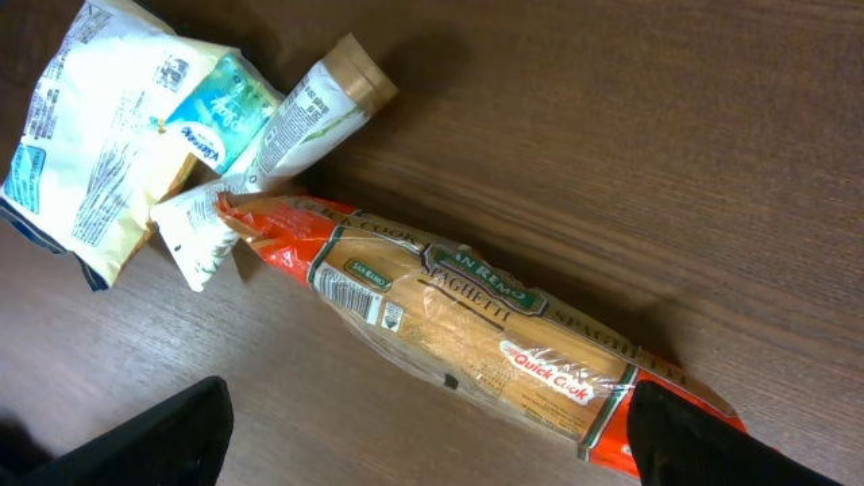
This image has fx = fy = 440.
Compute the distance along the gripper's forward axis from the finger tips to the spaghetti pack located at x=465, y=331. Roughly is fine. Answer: I'd say 5 in.
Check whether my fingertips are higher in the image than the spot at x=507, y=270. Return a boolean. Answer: False.
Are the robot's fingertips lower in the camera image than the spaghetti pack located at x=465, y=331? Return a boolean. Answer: True.
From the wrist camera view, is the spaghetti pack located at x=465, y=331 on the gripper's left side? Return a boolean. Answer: false
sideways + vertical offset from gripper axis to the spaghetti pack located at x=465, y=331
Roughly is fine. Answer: Shift 1 in to the right and 3 in down.
